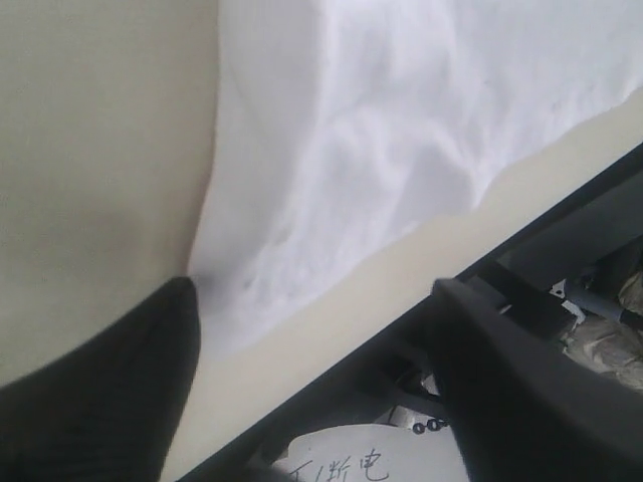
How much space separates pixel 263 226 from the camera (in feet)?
0.439

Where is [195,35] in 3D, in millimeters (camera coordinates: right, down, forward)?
(-25, -36, 99)

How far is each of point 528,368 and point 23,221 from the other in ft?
0.315

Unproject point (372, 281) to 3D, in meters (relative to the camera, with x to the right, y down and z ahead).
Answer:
(0.021, 0.025, 0.198)

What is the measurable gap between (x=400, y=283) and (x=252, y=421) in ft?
0.273

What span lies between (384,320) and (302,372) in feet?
0.147

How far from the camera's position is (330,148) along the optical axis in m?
0.133

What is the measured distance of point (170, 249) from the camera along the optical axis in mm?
123

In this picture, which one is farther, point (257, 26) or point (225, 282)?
point (225, 282)

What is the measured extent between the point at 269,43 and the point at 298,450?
310 mm

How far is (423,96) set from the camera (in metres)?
0.144

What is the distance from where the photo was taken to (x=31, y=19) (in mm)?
81

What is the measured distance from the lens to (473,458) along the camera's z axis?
10.1cm

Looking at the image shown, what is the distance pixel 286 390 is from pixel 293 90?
0.434 feet

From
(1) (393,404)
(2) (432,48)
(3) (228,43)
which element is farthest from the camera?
(1) (393,404)

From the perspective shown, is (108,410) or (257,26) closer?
(108,410)

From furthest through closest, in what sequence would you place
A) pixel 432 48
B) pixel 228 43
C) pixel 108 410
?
pixel 432 48 → pixel 228 43 → pixel 108 410

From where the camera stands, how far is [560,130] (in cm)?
21.3

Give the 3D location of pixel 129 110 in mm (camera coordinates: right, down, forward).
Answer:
(-37, -21, 98)

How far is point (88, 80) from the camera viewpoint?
0.091m

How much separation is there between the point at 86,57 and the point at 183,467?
0.156 m

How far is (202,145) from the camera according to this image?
0.112 m

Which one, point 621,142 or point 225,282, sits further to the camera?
point 621,142
